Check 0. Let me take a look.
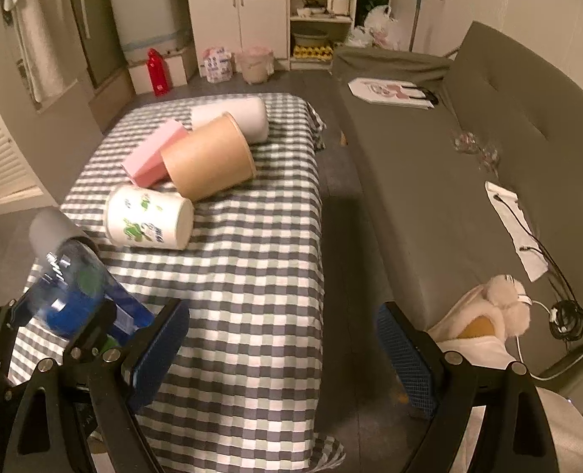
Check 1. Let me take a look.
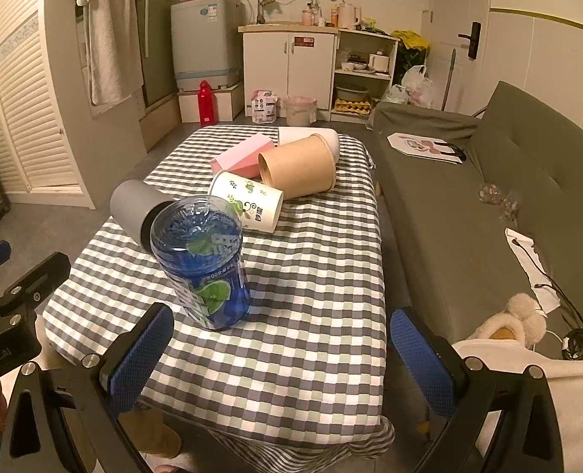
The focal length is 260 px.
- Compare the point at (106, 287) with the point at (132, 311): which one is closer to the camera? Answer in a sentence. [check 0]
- The closer one is the point at (106, 287).
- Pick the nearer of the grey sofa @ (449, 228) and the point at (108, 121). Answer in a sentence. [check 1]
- I'd say the grey sofa @ (449, 228).
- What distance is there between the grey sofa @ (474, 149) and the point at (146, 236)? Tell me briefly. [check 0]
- Just about 92.2 cm.
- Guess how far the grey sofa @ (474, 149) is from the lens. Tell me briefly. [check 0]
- About 67.9 cm from the camera.
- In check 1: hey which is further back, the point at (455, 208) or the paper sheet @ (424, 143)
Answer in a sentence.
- It's the paper sheet @ (424, 143).
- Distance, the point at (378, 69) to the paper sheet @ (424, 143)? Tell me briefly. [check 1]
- 119.5 cm or so.
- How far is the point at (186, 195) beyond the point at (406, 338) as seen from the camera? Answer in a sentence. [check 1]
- The point at (186, 195) sits 29.0 cm further back.
